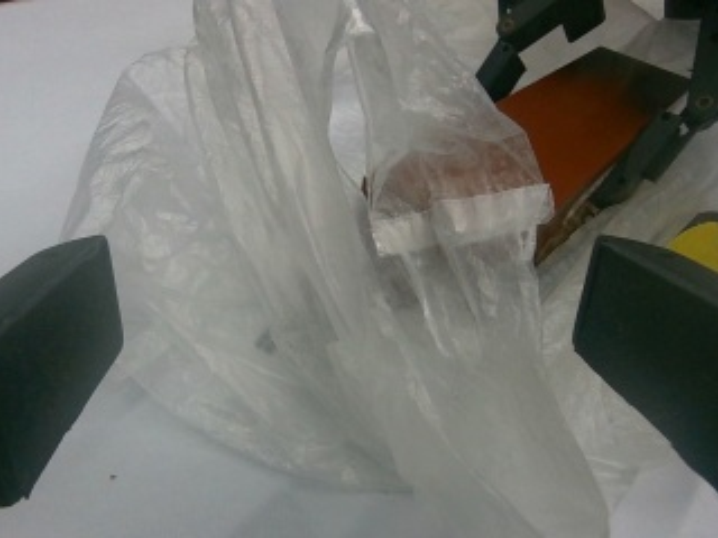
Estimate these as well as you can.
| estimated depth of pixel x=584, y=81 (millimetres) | 222 |
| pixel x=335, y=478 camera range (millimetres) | 140 |
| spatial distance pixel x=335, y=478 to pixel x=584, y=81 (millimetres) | 195 |
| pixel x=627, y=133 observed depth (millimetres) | 197 |
